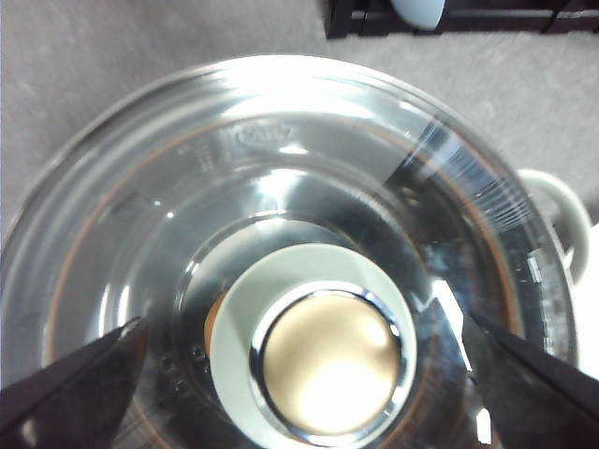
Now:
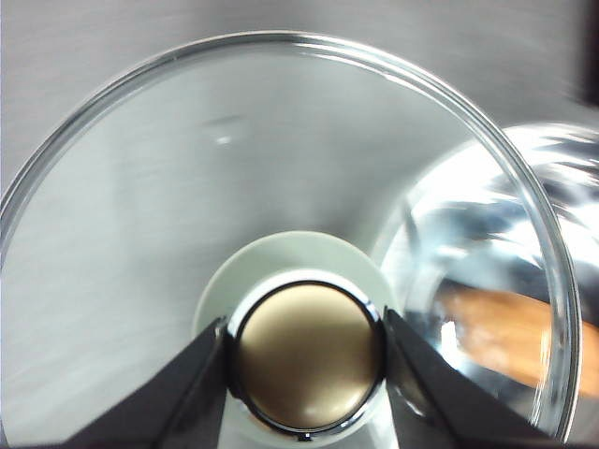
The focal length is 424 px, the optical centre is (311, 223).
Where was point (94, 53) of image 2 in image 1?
out of view
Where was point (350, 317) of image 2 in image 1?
moved
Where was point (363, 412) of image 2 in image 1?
moved
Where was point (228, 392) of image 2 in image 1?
on the gripper
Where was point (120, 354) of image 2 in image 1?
out of view
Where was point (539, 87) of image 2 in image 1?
[278, 35]
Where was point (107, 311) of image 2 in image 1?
out of view
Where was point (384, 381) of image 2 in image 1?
on the gripper
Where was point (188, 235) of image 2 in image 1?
out of view
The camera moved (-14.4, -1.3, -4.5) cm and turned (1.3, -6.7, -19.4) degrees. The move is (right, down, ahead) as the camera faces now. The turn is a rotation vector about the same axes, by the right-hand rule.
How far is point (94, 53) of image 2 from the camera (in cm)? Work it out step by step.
In image 1: out of view, so can't triangulate
Depth ≈ 36.9 cm
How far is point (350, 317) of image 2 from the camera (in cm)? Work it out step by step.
In image 1: it moved, so can't triangulate
Depth ≈ 11.3 cm
